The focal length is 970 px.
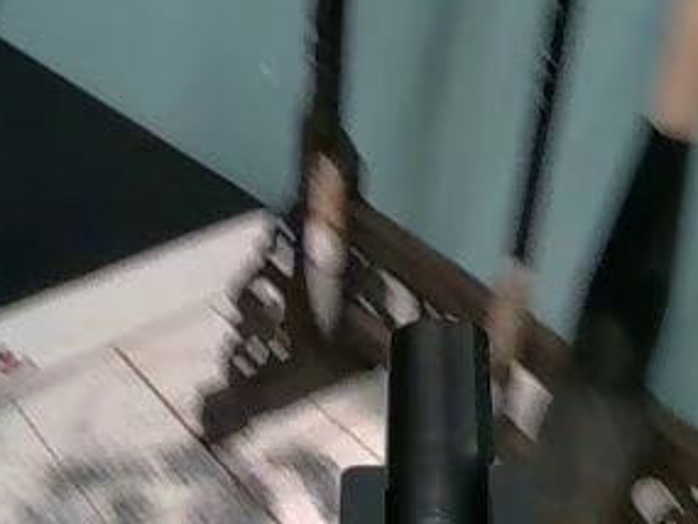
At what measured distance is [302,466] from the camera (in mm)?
391

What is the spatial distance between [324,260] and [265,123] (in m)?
0.22

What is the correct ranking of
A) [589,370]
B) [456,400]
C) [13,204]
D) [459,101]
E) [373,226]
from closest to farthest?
[456,400]
[589,370]
[373,226]
[459,101]
[13,204]

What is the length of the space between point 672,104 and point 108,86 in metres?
0.52

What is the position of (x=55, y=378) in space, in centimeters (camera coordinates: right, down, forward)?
(-12.7, 5.0, 42.7)

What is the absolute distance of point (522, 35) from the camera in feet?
1.30

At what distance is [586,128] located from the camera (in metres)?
0.39

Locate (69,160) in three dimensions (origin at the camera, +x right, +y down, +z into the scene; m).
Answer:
(-0.169, -0.062, 0.590)

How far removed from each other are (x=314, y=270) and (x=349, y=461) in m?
0.09

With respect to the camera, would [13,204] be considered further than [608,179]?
Yes

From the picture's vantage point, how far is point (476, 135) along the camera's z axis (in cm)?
43.4

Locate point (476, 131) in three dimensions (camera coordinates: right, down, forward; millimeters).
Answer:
(58, -60, 433)

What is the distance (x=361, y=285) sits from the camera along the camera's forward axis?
14.42 inches

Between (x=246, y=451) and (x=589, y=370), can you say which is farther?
(x=246, y=451)

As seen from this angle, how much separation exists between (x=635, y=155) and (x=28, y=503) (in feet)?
0.87

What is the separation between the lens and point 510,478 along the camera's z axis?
0.16 m

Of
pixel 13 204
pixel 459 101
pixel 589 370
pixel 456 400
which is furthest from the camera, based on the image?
pixel 13 204

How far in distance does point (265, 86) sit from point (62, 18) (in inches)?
8.65

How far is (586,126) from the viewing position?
0.39 meters

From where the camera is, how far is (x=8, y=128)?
24.43 inches

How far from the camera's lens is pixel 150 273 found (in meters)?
0.49

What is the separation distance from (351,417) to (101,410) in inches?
4.10

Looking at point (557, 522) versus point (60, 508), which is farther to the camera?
point (60, 508)
